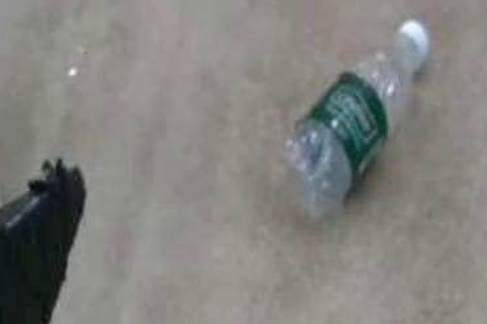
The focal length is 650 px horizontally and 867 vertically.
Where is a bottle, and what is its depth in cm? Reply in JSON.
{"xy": [347, 127], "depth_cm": 51.9}
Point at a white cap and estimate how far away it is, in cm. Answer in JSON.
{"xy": [413, 34], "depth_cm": 59.3}
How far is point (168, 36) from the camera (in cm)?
74.0
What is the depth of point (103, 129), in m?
0.681
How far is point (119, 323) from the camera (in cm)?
54.5
